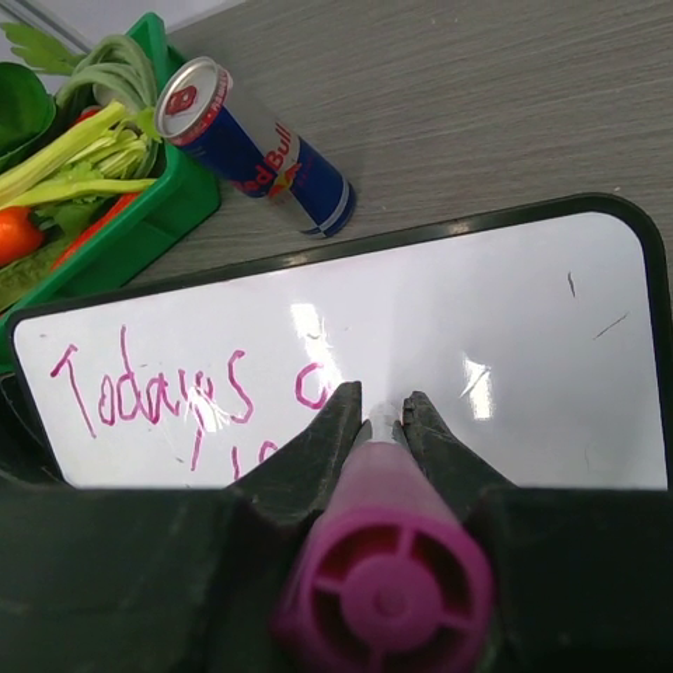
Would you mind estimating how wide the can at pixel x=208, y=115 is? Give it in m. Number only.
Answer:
0.047
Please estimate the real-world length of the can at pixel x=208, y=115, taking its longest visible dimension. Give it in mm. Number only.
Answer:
139
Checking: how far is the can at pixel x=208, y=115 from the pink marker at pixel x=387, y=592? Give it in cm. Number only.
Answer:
29.6
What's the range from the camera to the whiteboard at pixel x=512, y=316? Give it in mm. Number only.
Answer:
179
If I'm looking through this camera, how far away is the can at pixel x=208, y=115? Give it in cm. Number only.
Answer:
29.0
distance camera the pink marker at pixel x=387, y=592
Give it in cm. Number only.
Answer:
4.9
